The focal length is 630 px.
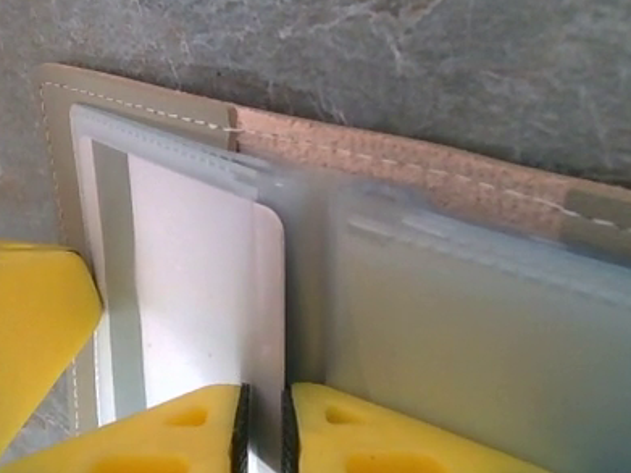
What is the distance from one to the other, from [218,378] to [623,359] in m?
0.06

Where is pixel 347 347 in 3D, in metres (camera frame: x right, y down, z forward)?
(0.004, 0.015, 0.087)

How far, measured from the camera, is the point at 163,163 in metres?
0.10

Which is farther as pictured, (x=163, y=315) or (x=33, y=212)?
(x=33, y=212)

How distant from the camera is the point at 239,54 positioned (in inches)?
3.39

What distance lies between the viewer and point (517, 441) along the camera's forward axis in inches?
2.95

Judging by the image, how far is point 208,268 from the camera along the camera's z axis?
3.91 inches

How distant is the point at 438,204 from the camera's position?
0.241 ft

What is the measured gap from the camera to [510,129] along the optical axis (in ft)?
0.22

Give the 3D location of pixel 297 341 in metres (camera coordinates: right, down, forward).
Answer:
(-0.003, 0.015, 0.092)

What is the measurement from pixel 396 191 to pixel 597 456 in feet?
0.11

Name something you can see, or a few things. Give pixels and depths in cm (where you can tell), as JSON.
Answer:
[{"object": "opened card holder", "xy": [422, 171], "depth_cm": 7.3}, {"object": "whitish-pink card", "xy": [204, 276], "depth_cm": 10.0}, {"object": "clear sleeve", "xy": [518, 325]}]

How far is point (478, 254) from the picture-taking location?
71 millimetres

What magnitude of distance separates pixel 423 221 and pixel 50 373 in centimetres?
7.6

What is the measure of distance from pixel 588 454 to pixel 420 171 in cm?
3.4

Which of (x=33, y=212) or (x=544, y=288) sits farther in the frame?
(x=33, y=212)

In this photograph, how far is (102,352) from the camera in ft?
0.45
